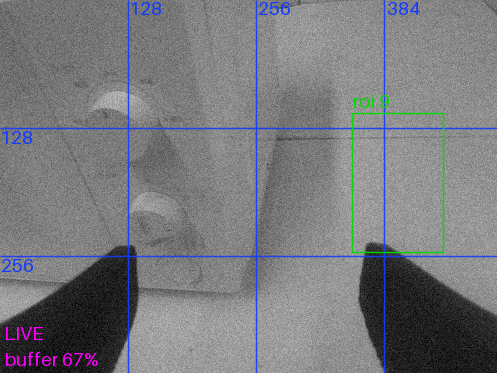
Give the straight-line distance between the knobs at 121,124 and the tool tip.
0.125 metres.

